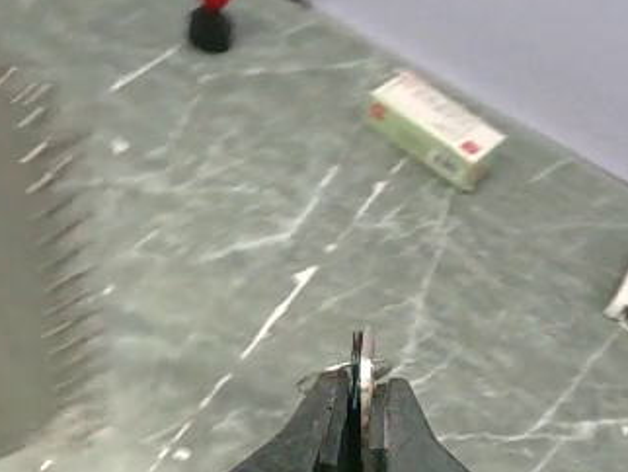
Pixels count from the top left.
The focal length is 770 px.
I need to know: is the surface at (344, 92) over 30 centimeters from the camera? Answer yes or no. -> yes
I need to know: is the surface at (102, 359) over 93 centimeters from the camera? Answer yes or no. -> no
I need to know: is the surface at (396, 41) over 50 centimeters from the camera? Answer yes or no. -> yes
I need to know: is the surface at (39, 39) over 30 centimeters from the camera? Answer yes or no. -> yes
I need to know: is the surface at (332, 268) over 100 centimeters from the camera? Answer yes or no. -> no
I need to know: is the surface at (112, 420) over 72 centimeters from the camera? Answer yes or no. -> no
